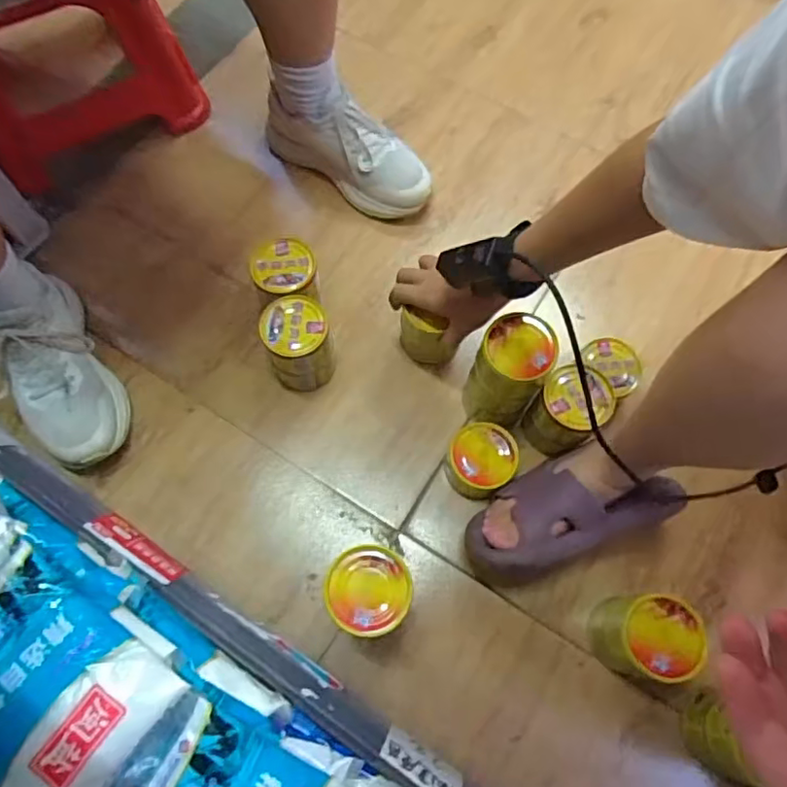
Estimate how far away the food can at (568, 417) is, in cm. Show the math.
Opposite edges: (531, 446), (603, 375)
Actual size ~ 10.8 cm
Apparent size = sqrt((603 - 531)**2 + (446 - 375)**2) = 101 px
Focal length ~ 590 px
Depth = focal length * actual size / apparent size = 590 * 10.8 / 101 = 63.1 cm
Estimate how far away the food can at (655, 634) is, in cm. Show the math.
Opposite edges: (589, 639), (708, 639)
Actual size ~ 11.1 cm
Apparent size = 708 - 589 = 119 px
Depth = focal length * actual size / apparent size = 590 * 11.1 / 119 = 55.0 cm
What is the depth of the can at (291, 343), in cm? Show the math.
Opposite edges: (296, 295), (296, 392)
Actual size ~ 10.9 cm
Apparent size = 392 - 295 = 97 px
Depth = focal length * actual size / apparent size = 590 * 10.9 / 97 = 66.3 cm
